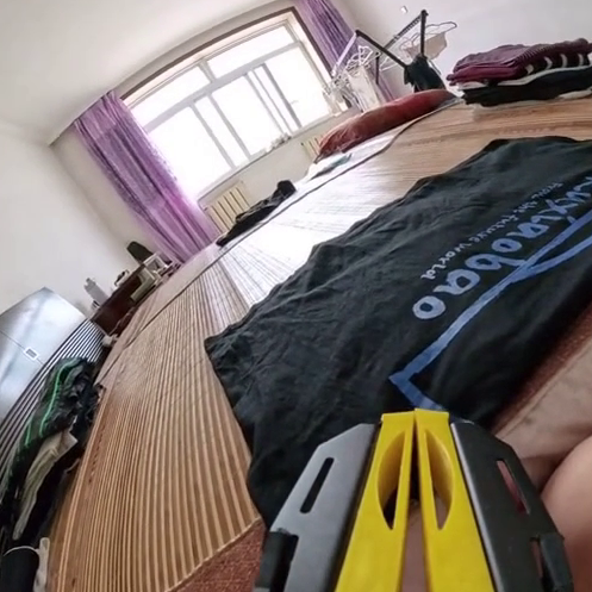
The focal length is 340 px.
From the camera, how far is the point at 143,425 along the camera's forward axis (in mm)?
616

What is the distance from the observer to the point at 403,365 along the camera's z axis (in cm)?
26.9

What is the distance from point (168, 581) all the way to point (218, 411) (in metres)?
0.232

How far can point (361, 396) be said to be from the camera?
26.7cm

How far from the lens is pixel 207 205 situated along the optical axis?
528.4 centimetres

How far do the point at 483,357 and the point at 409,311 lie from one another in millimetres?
116

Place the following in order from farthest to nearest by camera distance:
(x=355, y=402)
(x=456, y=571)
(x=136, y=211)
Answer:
1. (x=136, y=211)
2. (x=355, y=402)
3. (x=456, y=571)

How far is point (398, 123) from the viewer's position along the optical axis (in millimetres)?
1968

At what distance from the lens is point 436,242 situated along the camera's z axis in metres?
0.439

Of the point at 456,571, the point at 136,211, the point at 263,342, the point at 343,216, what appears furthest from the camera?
the point at 136,211

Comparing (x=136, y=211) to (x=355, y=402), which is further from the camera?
(x=136, y=211)

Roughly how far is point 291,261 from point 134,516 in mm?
600

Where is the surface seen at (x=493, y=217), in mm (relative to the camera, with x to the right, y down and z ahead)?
(253, -123, 413)

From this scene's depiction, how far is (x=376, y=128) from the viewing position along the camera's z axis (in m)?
2.004

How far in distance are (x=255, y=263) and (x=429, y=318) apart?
0.769 metres

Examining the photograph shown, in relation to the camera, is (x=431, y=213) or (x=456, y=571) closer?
(x=456, y=571)

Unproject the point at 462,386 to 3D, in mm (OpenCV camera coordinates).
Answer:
(117, 60, 214)

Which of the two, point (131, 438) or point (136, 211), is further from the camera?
point (136, 211)

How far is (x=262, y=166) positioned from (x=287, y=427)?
5498 mm

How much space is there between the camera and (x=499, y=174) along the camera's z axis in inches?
22.17

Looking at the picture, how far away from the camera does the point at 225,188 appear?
530.4cm

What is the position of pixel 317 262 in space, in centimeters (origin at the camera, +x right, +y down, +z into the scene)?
(3.8, -6.2, 64.8)

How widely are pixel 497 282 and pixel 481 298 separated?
0.025 metres
